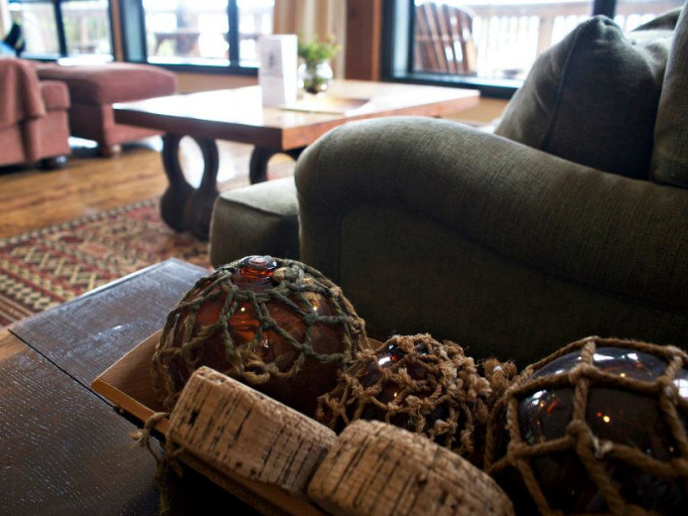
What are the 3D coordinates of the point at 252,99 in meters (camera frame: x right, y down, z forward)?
(-0.35, -0.61, 2.34)

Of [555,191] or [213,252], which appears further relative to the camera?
[213,252]

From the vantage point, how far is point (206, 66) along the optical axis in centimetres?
503

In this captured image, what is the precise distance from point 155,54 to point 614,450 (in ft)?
20.4

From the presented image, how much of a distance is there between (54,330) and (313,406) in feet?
1.60

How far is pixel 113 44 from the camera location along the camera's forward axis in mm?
5510

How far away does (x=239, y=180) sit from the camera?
3025 millimetres

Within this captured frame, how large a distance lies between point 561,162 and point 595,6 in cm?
294

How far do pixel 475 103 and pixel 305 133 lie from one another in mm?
1092

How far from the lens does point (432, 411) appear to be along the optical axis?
44cm

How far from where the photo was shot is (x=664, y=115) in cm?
76

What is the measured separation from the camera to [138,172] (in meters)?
3.26

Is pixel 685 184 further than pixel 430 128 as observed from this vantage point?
No

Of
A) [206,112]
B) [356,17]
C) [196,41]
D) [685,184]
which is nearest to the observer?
[685,184]

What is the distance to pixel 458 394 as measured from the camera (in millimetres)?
443

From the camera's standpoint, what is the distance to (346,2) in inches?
156

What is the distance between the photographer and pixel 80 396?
0.66m

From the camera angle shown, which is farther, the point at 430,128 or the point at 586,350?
the point at 430,128

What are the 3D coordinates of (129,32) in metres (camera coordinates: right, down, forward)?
(-1.94, -2.04, 5.41)

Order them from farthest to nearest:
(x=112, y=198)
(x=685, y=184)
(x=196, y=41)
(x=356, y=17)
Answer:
1. (x=196, y=41)
2. (x=356, y=17)
3. (x=112, y=198)
4. (x=685, y=184)

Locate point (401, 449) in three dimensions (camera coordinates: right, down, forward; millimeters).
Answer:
(33, 109, 346)

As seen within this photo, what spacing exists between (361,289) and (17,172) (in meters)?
2.94

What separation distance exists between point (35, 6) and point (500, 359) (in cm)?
714
